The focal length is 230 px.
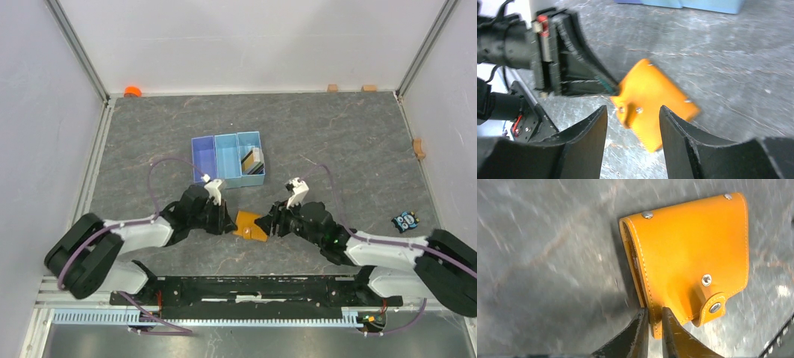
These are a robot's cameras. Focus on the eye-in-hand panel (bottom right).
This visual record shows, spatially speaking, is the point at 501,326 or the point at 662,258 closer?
the point at 501,326

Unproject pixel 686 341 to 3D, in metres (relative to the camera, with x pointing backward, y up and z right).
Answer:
(-0.088, -0.028, 0.020)

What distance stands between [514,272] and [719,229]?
0.13 meters

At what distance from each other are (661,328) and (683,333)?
0.05 m

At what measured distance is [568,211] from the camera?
13.0cm

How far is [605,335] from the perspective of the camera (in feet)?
0.48

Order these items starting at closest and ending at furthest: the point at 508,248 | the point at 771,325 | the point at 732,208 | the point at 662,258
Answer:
the point at 508,248 < the point at 662,258 < the point at 732,208 < the point at 771,325

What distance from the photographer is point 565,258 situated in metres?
0.13

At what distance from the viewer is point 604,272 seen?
14.2 cm

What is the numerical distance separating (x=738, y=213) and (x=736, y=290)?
0.06 metres

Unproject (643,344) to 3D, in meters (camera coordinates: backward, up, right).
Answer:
(-0.105, -0.035, 0.004)

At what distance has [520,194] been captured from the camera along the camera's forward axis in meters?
0.12

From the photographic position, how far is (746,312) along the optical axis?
0.22 m

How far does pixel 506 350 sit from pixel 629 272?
0.08m

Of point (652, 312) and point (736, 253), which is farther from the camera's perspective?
point (736, 253)

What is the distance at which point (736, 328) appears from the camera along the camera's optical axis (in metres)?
0.21

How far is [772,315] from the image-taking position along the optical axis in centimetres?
24.1

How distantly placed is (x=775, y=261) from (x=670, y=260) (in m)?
0.15

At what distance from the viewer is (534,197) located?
122 millimetres

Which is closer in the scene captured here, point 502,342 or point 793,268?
point 502,342

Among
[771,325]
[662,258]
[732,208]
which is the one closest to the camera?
[662,258]

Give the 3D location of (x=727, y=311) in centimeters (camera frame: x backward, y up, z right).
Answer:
(-20.1, -3.9, 8.3)

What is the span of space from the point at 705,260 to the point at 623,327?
0.07 m
